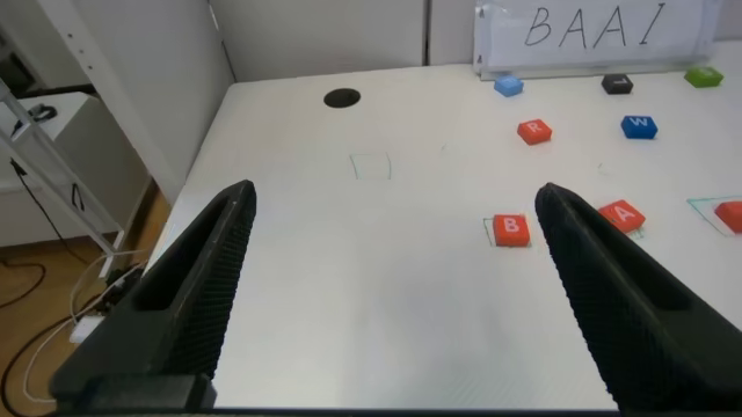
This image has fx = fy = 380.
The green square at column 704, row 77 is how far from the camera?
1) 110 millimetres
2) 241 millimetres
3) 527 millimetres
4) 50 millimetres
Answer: 3) 527 millimetres
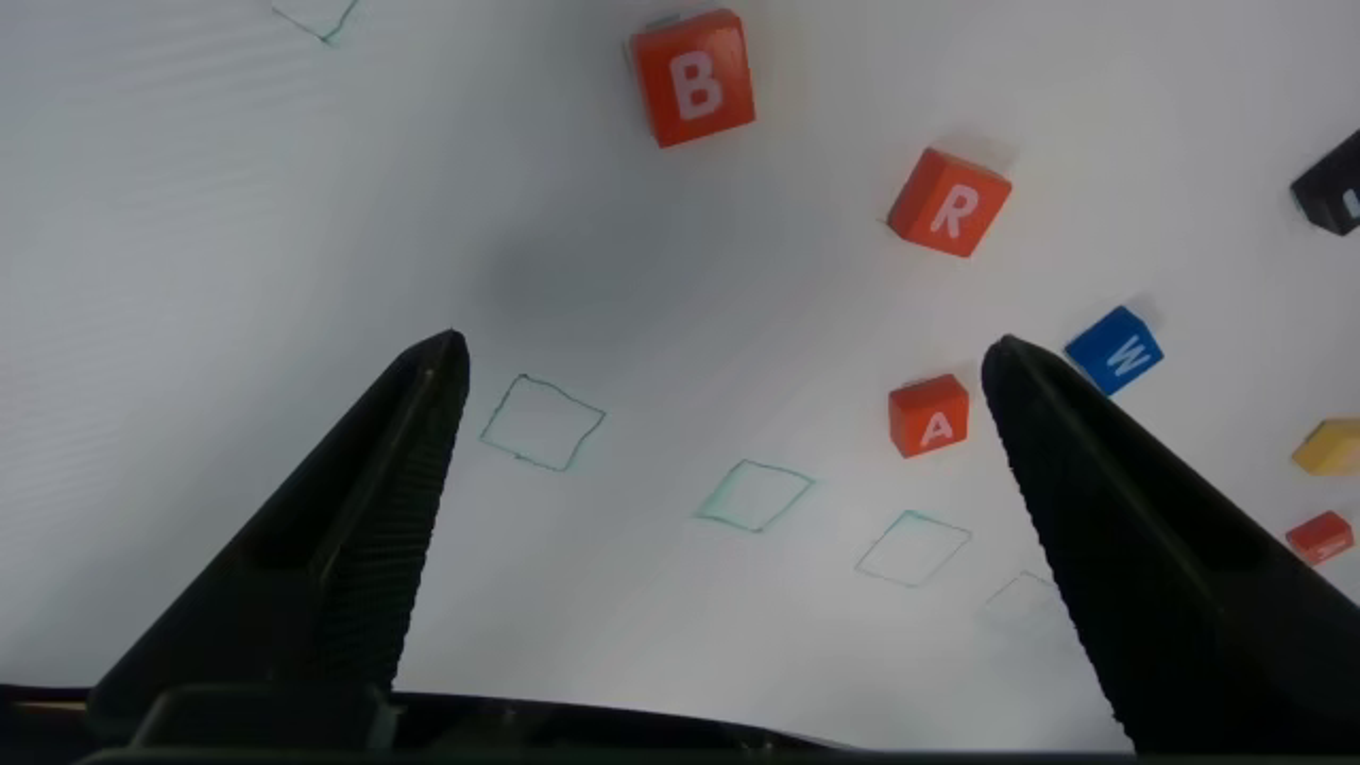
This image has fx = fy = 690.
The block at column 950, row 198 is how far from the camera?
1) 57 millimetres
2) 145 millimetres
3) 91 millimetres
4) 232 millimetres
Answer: 4) 232 millimetres
